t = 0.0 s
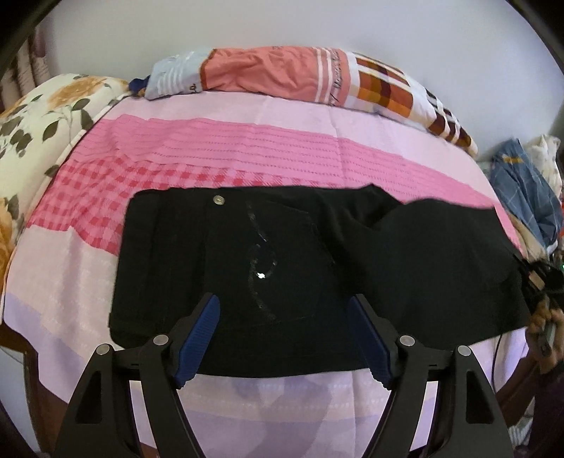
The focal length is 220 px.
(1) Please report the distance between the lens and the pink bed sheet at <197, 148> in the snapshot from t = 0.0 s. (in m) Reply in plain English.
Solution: Estimated at 0.301m.
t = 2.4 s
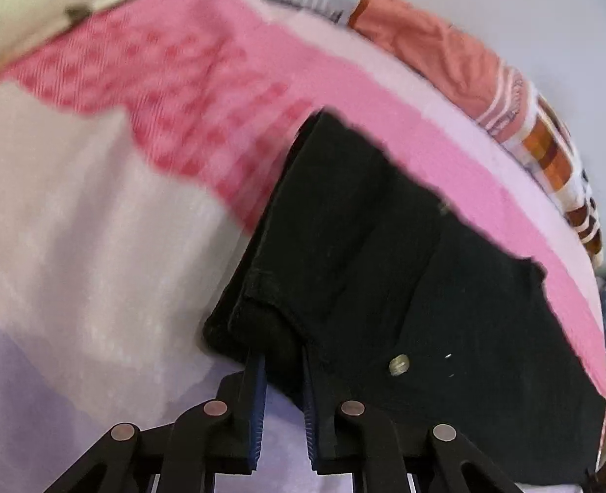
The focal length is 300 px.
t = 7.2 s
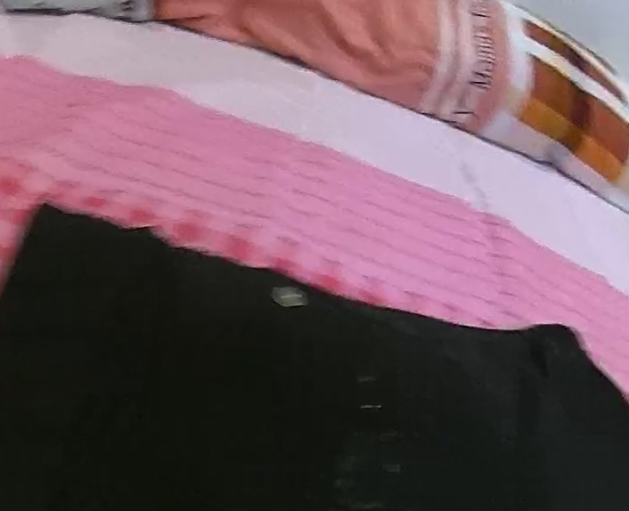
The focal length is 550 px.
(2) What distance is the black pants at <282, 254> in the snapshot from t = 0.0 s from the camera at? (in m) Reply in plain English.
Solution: 0.195m.
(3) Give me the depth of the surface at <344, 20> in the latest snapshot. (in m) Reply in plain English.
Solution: Approximately 0.492m.
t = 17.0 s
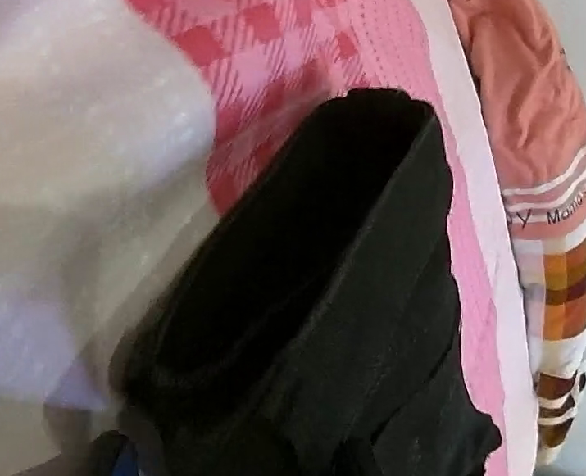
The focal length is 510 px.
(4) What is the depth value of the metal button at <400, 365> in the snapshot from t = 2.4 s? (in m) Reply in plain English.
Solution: It's 0.148m away.
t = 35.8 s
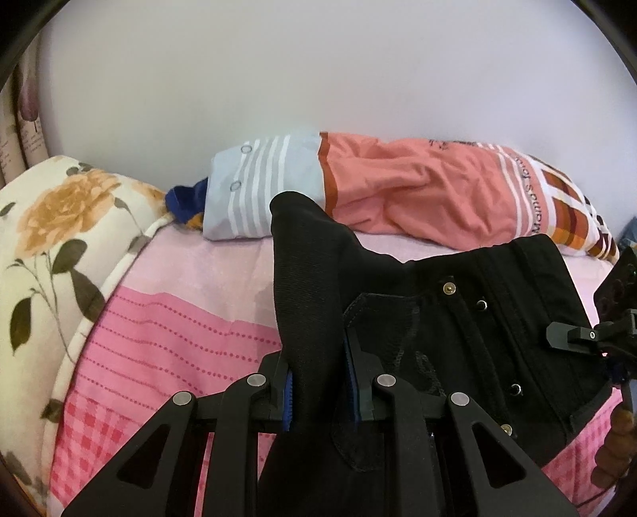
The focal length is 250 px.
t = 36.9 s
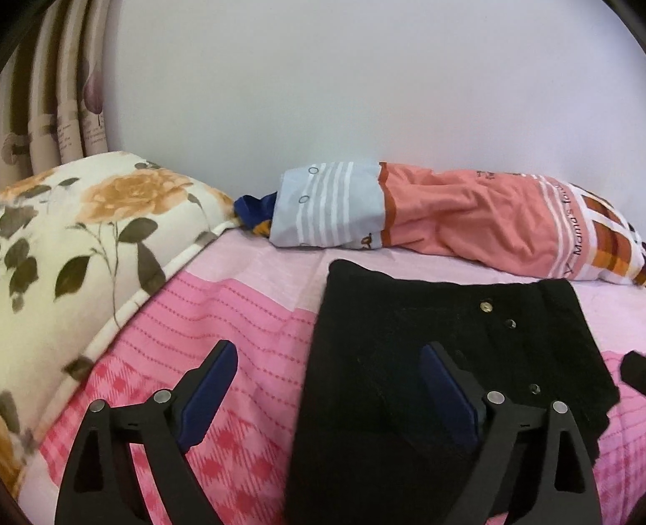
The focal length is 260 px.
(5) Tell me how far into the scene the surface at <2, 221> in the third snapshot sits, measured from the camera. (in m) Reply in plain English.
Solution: 0.235m from the camera.
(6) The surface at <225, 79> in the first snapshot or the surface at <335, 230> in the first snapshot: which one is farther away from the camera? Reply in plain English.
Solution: Looks like the surface at <225, 79> in the first snapshot.
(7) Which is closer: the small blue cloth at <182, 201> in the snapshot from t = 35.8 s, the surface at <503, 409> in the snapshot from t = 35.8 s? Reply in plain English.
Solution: Closer: the surface at <503, 409> in the snapshot from t = 35.8 s
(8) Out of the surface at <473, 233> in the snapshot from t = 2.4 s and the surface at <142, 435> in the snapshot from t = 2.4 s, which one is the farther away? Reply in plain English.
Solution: The surface at <473, 233> in the snapshot from t = 2.4 s is the farther one.
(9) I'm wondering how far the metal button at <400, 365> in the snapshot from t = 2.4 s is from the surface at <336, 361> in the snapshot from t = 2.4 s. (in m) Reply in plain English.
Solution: approx 0.040m
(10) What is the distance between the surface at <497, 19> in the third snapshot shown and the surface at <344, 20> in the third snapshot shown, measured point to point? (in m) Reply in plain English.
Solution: It comes to 0.170m.
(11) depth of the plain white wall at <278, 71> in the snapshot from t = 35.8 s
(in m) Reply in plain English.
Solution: It's roughly 0.276m from the lens.
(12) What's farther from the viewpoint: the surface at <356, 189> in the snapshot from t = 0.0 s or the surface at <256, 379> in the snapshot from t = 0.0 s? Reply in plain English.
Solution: The surface at <356, 189> in the snapshot from t = 0.0 s, by depth.
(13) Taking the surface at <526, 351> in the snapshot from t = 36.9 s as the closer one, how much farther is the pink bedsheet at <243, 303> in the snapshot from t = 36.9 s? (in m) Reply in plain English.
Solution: by 0.093m
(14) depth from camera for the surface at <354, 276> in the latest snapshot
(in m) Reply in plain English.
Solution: The surface at <354, 276> in the latest snapshot sits about 0.230m away.
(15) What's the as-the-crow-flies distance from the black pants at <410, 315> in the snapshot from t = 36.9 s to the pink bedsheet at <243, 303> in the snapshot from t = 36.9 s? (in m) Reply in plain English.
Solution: Best guess: 0.154m.
